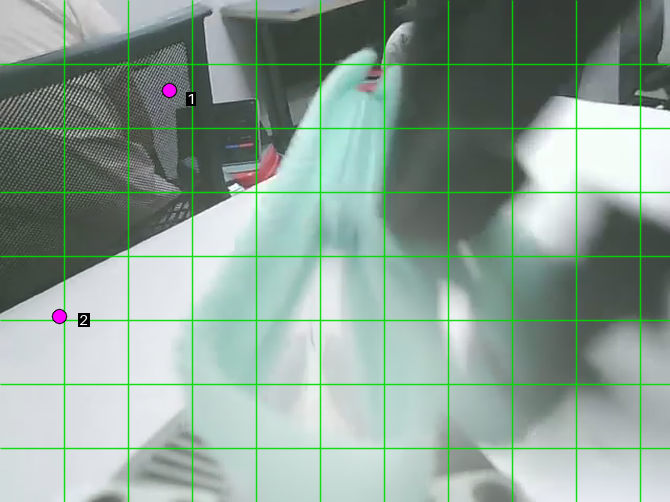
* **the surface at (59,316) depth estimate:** 38.2 centimetres
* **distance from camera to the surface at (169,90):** 64.8 centimetres
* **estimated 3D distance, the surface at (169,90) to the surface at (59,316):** 38.1 centimetres
